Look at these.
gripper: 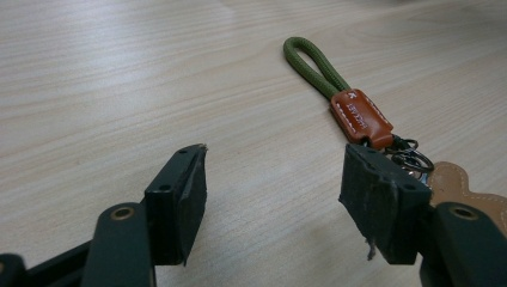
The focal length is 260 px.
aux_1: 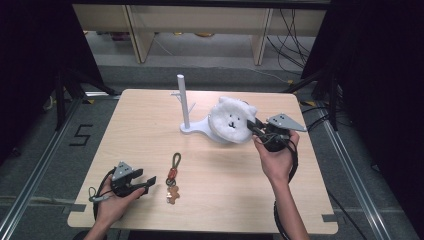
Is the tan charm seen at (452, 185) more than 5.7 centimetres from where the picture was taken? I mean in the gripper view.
yes
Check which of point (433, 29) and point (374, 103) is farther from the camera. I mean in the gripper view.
point (433, 29)
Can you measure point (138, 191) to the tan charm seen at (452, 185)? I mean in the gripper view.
15.6 centimetres
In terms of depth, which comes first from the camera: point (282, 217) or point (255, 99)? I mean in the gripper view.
point (282, 217)
